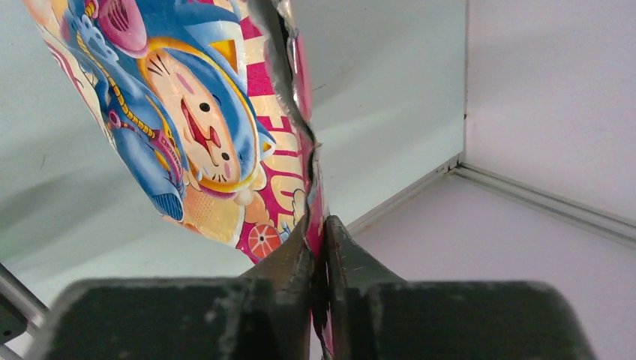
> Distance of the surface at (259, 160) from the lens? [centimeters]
The camera is 15.6 centimeters from the surface at (259, 160).
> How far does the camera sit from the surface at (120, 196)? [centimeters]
The depth is 34.9 centimeters.
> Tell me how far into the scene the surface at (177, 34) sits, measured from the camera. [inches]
I'd estimate 5.3 inches.
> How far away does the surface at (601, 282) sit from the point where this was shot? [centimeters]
That's 46.4 centimeters.
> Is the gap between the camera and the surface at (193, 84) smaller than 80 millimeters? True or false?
false
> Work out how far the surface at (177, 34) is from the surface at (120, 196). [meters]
About 0.276 meters.
